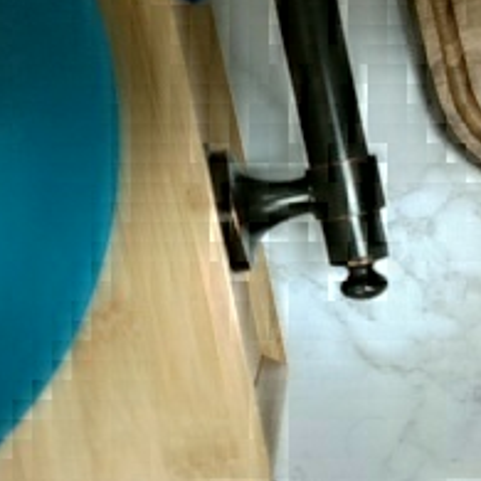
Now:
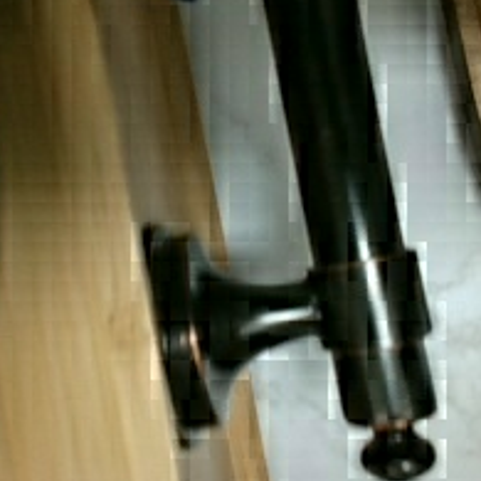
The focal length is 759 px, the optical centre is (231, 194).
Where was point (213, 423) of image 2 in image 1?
[247, 268]
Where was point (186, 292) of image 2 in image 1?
[228, 182]
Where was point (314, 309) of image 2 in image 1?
[310, 195]
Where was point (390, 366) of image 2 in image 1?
[358, 227]
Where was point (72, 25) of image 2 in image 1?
[160, 18]
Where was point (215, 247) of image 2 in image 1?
[240, 164]
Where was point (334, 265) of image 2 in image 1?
[320, 164]
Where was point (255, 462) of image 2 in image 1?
[271, 318]
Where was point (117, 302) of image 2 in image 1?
[191, 181]
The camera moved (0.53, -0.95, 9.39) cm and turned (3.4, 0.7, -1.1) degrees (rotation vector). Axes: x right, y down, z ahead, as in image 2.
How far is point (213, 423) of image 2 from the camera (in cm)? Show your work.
Same point in image 1: (247, 268)
Lens distortion: small
Without the rotation = (247, 268) rotated by (-3.4, -0.7, 1.1) degrees = (236, 314)
Shift in y = 314 - 423 = -109 px
Pixels from centre = 314 - 194 = 120 px
Depth = (focal length * move down - pixels from centre * move ahead) / shift = (759 * (-0.95) - 120 * 9.39) / (-109) = (-721.05 - 1126.8) / (-109) = -1847.85 / (-109) = 17.0 cm
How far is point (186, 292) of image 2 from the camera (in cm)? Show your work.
Same point in image 1: (228, 182)
Lens distortion: small
Without the rotation = (228, 182) rotated by (-3.4, -0.7, 1.1) degrees = (219, 227)
Shift in y = 227 - 292 = -65 px
Pixels from centre = 227 - 194 = 33 px
Depth = (focal length * move down - pixels from centre * move ahead) / shift = (759 * (-0.95) - 33 * 9.39) / (-65) = (-721.05 - 309.87) / (-65) = -1030.92 / (-65) = 15.9 cm
